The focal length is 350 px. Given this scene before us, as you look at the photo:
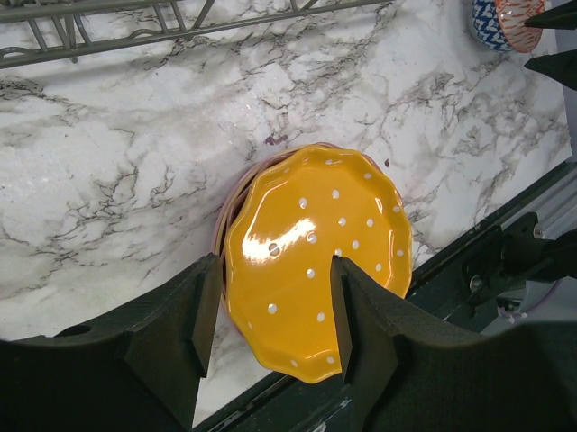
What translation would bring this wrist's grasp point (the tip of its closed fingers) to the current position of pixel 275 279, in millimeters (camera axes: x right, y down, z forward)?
(-6, 29, 134)

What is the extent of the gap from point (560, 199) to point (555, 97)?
0.179 meters

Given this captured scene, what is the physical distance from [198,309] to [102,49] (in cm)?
23.5

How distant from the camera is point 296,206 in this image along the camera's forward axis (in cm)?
29.2

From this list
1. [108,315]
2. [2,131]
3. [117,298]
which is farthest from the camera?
[117,298]

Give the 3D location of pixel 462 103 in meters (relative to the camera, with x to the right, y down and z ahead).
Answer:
(0.233, -0.160, 0.477)

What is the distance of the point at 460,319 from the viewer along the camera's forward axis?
49.4 centimetres

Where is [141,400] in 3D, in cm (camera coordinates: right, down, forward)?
(-3.1, 3.8, 7.3)

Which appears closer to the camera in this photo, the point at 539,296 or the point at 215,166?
the point at 215,166

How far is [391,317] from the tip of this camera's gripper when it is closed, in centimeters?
7.4

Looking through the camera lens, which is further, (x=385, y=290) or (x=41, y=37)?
(x=41, y=37)

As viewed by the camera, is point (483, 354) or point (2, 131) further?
point (2, 131)

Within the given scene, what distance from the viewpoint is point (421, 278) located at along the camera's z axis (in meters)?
0.455

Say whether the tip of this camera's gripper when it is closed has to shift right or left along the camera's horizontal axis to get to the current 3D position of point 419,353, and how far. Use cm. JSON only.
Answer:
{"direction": "right", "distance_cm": 2.6}

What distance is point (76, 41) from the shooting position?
248mm

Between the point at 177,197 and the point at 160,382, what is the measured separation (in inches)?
8.89

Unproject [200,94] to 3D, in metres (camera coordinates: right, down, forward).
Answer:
(-0.077, -0.107, 0.298)

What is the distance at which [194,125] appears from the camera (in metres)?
0.296

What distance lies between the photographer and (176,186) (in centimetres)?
29.1

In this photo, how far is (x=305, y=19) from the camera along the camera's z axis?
1.135 ft

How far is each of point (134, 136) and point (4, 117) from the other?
0.081 meters

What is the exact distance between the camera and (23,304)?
243mm

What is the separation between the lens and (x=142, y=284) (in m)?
0.282

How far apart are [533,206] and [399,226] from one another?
15.13 inches

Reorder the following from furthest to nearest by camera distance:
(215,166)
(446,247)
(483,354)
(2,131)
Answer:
(446,247) → (215,166) → (2,131) → (483,354)

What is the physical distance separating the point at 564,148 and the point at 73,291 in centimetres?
77.7

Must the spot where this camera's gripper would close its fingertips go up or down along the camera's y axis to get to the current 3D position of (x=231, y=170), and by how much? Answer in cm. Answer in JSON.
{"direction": "up", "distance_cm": 6.3}
